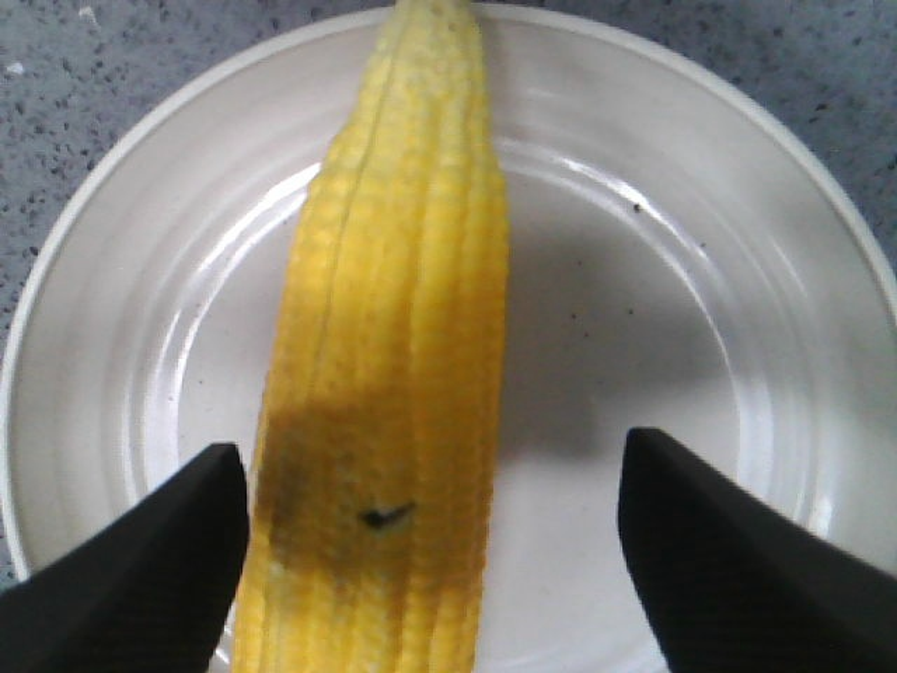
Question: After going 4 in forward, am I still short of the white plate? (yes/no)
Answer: No

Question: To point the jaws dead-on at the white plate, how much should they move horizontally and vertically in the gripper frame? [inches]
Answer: 2.5 in to the right and 0.7 in up

